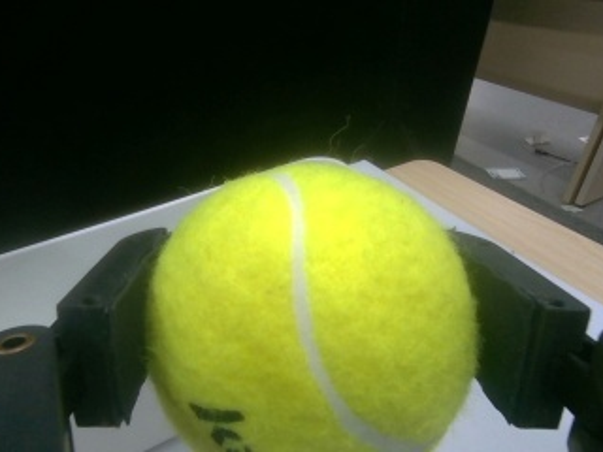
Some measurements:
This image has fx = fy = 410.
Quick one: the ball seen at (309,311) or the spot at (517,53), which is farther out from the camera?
The spot at (517,53).
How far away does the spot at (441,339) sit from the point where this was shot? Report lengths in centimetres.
Approximately 7.1 cm.
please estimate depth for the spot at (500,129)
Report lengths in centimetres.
Approximately 219.3 cm.
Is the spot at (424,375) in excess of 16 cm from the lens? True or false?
False.
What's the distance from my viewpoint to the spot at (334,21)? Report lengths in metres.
Approximately 1.047 m.
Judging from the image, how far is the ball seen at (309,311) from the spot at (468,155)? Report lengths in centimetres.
Approximately 209.5 cm.
